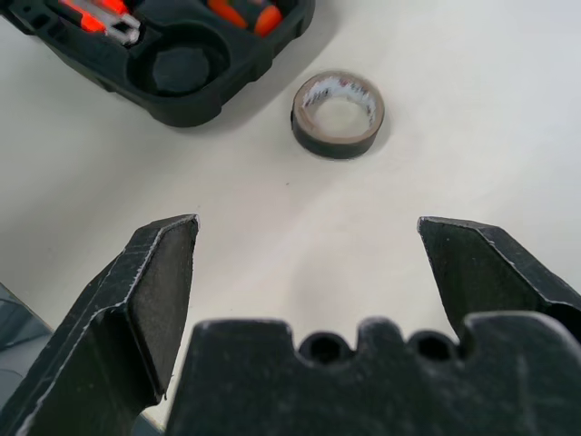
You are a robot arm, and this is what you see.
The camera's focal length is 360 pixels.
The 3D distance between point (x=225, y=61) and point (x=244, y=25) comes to 0.026 m.
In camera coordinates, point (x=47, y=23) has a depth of 0.202 m.
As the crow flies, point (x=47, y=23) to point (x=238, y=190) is 0.145 m.
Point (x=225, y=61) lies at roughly 0.210 m from the camera.
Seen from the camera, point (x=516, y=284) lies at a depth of 0.064 m.
